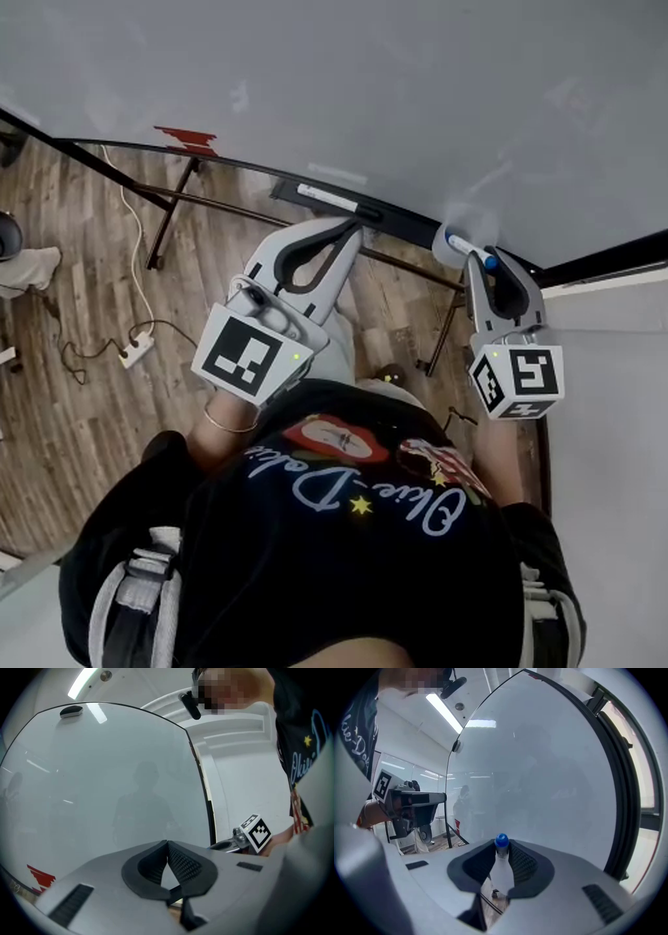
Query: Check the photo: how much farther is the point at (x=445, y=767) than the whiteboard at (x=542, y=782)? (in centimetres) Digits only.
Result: 270.4
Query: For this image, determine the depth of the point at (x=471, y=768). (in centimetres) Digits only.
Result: 32.1
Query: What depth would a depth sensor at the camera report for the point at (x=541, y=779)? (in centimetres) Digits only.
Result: 12.7
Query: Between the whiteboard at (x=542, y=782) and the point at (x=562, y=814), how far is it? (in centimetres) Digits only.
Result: 6.1
